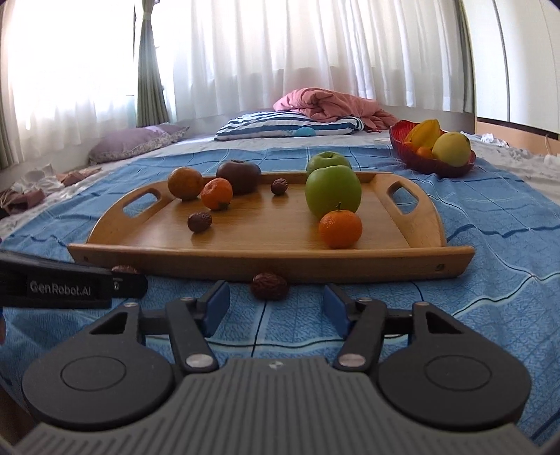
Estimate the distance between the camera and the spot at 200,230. approx. 26 centimetres
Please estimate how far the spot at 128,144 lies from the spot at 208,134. approx. 63 centimetres
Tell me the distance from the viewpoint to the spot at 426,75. approx. 137 centimetres
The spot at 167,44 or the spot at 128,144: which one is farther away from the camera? the spot at 167,44
